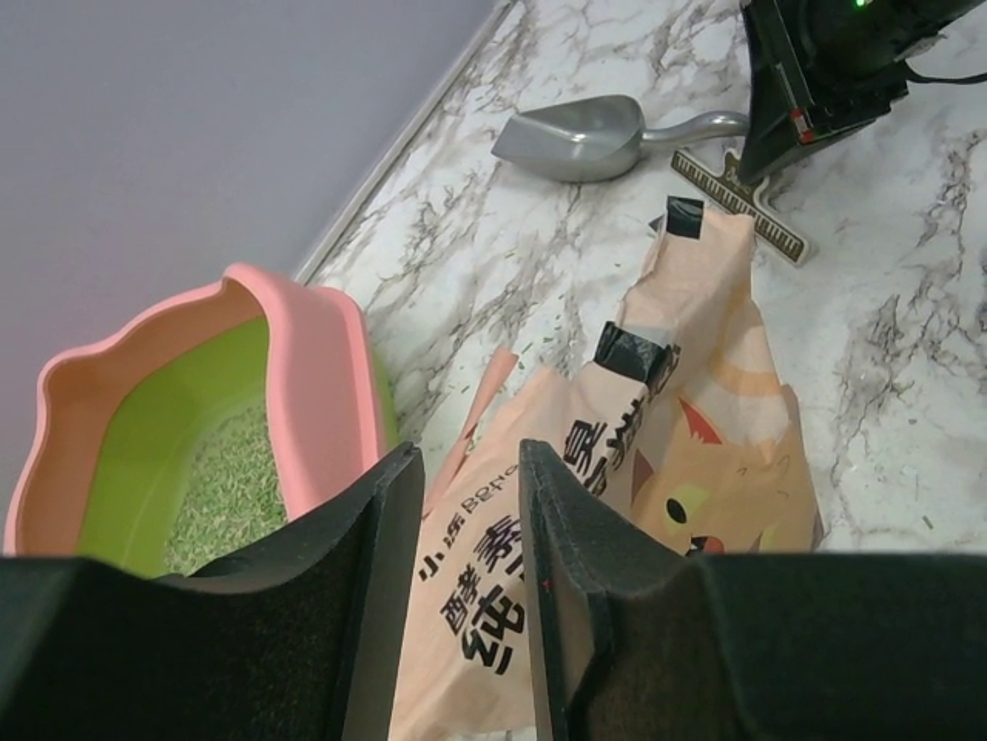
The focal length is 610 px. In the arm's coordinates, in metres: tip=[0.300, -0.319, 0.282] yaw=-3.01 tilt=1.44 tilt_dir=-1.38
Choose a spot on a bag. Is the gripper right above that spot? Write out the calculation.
Bag: pixel (676, 425)
Where the gripper would land: (659, 624)
Offset right in the picture ≈ 0.040 m
Offset up in the picture ≈ 0.062 m
Picture right, in the arm's axes = (cos(yaw), sin(yaw)) = (cos(-3.01), sin(-3.01)) = (-0.991, -0.131)
Picture up, in the arm's axes = (-sin(yaw), cos(yaw)) = (0.131, -0.991)
Move = offset right × picture right + offset up × picture up = 0.040 × (-0.991, -0.131) + 0.062 × (0.131, -0.991) = (-0.032, -0.067) m
Target = tip + move = (0.300, -0.319) + (-0.032, -0.067) = (0.268, -0.386) m
Distance to move = √((-0.032)² + (-0.067)²) = 0.074 m
Lined up (within 0.02 m)? 0.074 ≥ 0.02, so no
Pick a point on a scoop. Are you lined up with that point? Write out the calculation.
Scoop: pixel (591, 139)
Where the gripper would land: (659, 624)
Offset right in the picture ≈ 0.007 m, ignoring height (the point only appears left of the landing spot because of the viewpoint)
Offset up in the picture ≈ 0.381 m
Picture right, in the arm's axes = (cos(yaw), sin(yaw)) = (cos(-3.01), sin(-3.01)) = (-0.991, -0.131)
Picture up, in the arm's axes = (-sin(yaw), cos(yaw)) = (0.131, -0.991)
Move = offset right × picture right + offset up × picture up = 0.007 × (-0.991, -0.131) + 0.381 × (0.131, -0.991) = (0.043, -0.378) m
Target = tip + move = (0.300, -0.319) + (0.043, -0.378) = (0.343, -0.697) m
Distance to move = √(0.043² + (-0.378)²) = 0.380 m
Lined up (within 0.02 m)? 0.380 ≥ 0.02, so no
